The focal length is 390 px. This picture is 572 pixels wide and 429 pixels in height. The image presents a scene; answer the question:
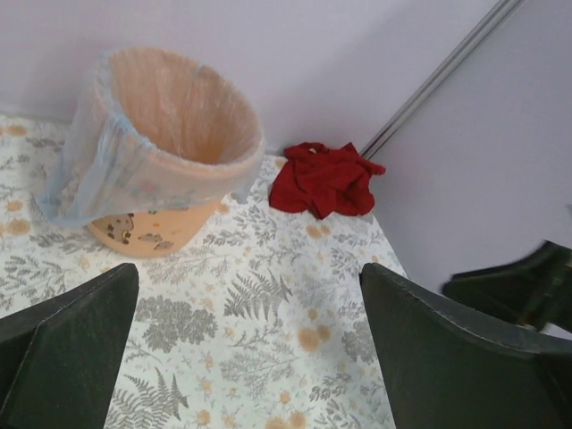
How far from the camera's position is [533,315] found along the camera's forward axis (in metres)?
0.398

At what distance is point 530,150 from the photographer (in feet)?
2.747

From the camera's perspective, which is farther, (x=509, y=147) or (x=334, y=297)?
(x=509, y=147)

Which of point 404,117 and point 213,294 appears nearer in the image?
point 213,294

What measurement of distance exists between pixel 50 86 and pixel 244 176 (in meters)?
0.418

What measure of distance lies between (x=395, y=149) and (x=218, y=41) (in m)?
0.598

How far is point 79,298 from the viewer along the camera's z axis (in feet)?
0.323

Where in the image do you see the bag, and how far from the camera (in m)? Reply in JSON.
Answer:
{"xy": [100, 171], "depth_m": 0.432}

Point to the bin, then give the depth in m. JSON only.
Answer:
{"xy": [148, 232], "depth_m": 0.539}

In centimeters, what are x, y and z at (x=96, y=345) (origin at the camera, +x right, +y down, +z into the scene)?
(-5.5, 3.8, 10.6)

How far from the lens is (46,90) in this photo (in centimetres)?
64.1

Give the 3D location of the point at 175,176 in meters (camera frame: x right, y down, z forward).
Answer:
(-0.128, -0.044, 0.437)

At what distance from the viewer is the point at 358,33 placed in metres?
0.804

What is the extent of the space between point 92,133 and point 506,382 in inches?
18.11

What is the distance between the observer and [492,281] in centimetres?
42.3

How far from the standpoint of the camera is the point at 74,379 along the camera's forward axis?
9.2 centimetres

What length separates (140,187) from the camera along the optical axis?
17.52 inches

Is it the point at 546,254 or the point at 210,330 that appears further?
the point at 210,330

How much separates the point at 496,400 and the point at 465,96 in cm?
100.9
